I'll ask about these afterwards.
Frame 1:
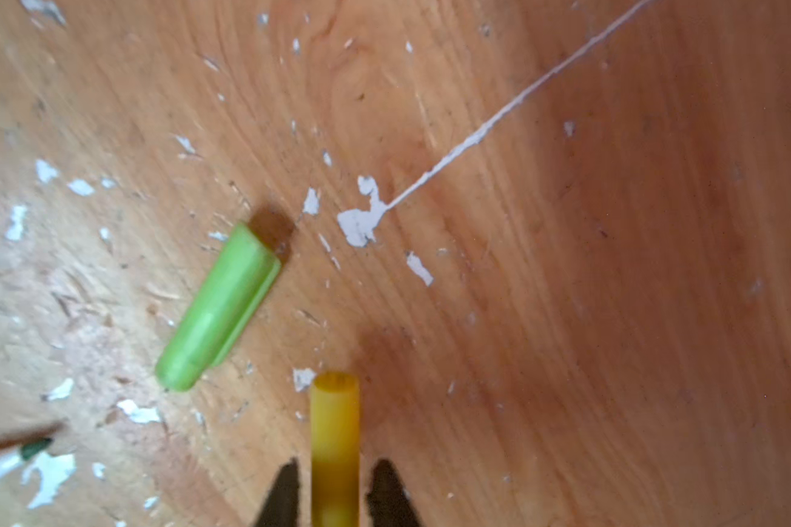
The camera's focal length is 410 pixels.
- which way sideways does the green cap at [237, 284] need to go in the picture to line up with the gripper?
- Right.
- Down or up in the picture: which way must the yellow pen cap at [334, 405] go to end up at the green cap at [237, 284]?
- Up.
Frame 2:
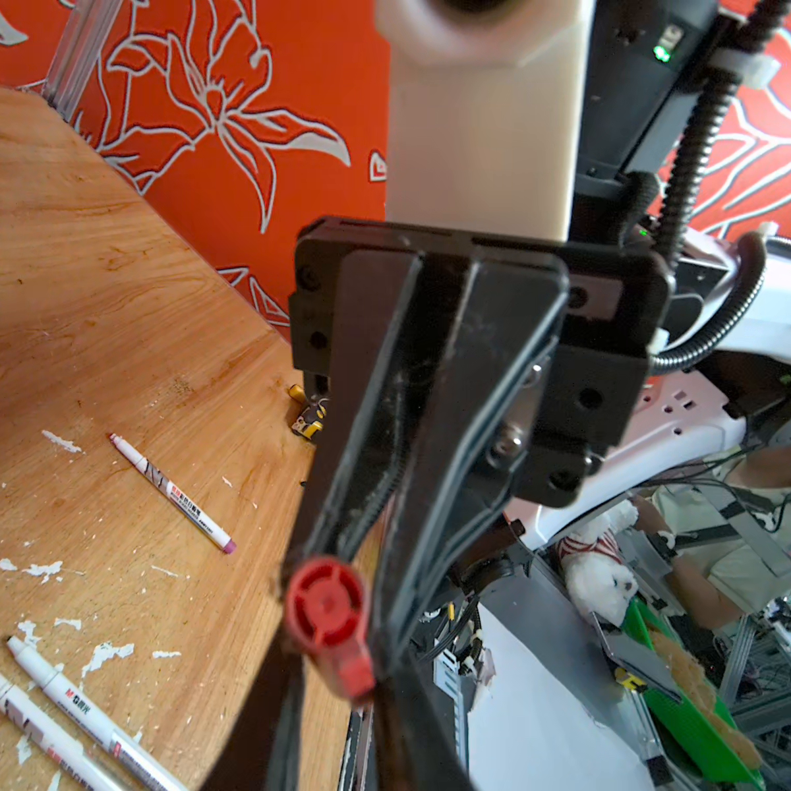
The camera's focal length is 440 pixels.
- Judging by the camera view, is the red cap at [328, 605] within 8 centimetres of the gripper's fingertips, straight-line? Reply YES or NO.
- YES.
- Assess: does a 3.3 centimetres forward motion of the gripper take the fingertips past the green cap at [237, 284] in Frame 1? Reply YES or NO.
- YES.
